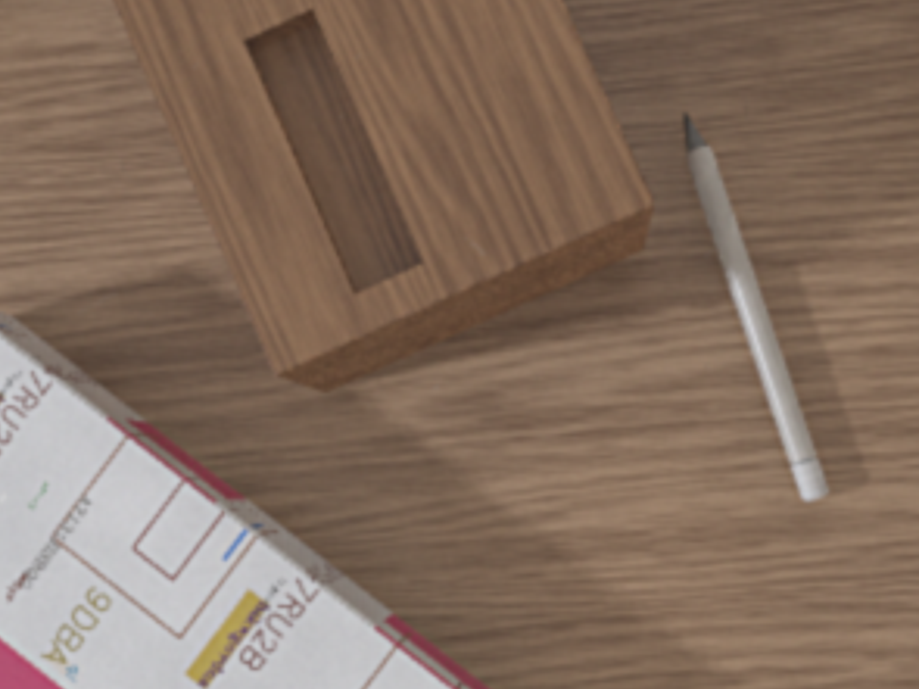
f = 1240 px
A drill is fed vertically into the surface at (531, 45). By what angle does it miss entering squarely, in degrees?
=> 0 deg
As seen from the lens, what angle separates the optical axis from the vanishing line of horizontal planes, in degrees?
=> 81 deg
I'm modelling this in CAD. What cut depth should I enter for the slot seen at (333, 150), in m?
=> 0.009 meters
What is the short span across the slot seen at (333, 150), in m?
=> 0.019 meters
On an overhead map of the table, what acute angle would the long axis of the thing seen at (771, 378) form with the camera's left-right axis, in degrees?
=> 72 deg
